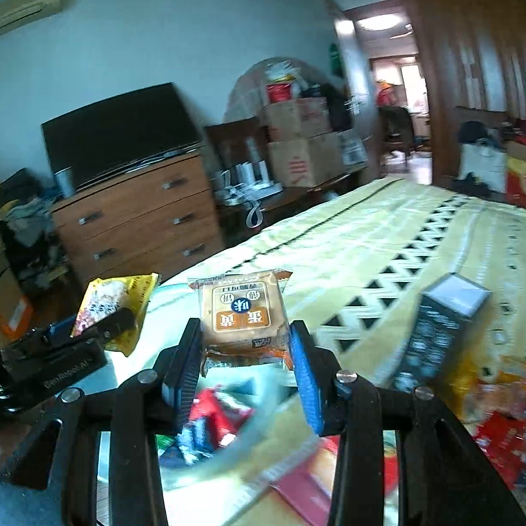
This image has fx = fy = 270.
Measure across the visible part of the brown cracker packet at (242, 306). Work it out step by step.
Real size ≈ 4.9 cm
Opposite edges: (240, 274), (248, 365)
Apparent size = √((248 − 240)² + (365 − 274)²) = 91 px
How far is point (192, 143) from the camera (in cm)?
131.1
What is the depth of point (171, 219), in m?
1.205
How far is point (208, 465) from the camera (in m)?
0.254
